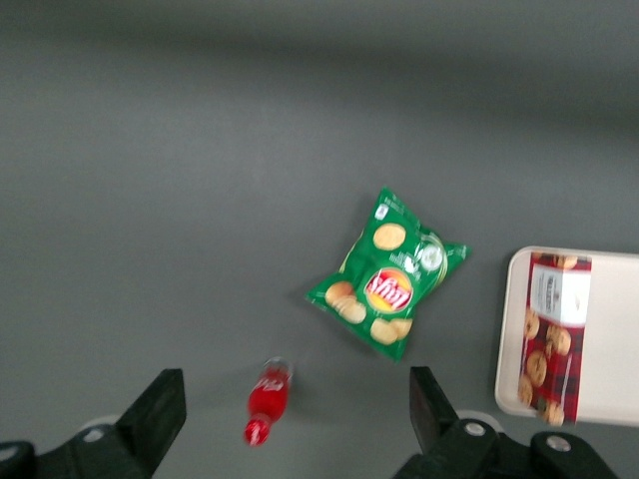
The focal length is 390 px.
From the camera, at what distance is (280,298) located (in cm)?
62.1

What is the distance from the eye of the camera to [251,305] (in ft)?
2.04

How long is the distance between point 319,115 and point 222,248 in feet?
0.85

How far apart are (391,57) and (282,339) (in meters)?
0.48

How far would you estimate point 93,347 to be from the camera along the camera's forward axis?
629 millimetres

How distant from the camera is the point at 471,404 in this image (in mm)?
627

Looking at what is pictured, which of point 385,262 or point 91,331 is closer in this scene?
point 385,262

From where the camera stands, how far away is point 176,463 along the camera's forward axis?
64.0 cm

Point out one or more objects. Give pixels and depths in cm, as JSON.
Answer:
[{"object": "tray", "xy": [614, 338], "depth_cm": 61.6}]

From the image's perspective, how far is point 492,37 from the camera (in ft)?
1.95

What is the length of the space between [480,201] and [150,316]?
56.0cm

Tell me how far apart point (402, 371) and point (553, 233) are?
325 millimetres

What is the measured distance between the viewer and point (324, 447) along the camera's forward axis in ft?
2.08

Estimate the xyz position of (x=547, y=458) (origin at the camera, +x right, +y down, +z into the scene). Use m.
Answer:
(0.053, 0.050, 0.091)

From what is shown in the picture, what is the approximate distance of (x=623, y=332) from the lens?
615 mm

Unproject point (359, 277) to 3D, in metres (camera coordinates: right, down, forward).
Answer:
(0.054, 0.048, 0.560)
